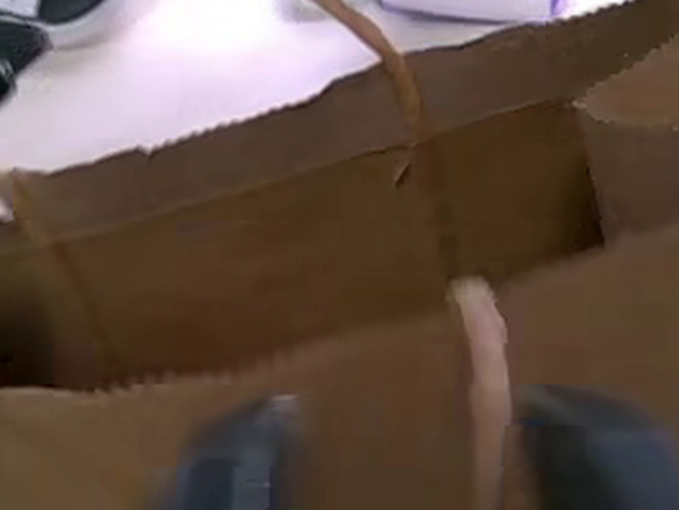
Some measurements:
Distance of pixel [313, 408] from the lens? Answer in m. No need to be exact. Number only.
0.11
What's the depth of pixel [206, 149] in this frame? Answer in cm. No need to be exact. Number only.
20
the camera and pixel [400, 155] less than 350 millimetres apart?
Yes.
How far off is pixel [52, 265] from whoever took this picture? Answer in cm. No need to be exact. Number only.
20
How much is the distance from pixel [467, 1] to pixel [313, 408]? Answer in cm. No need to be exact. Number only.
43
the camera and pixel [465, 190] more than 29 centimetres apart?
No.
